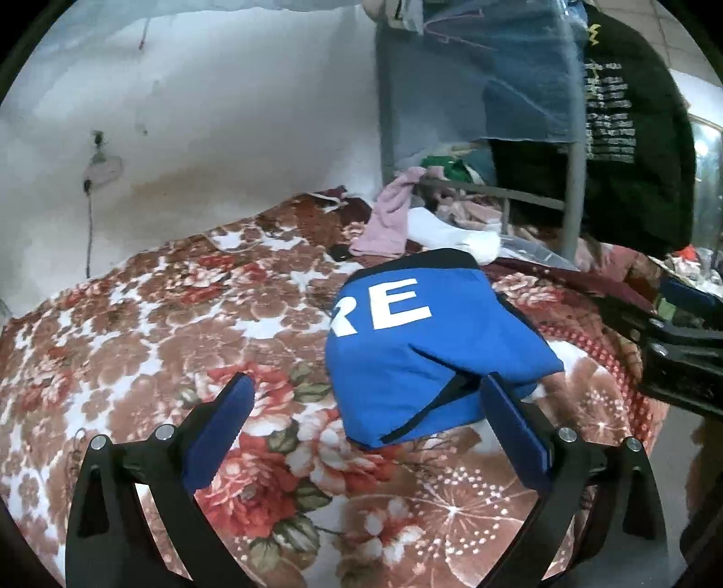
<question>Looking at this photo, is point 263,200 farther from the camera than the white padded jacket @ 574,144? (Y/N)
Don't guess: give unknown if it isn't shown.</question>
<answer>unknown</answer>
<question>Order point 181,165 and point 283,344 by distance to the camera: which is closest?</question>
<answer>Point 283,344.</answer>
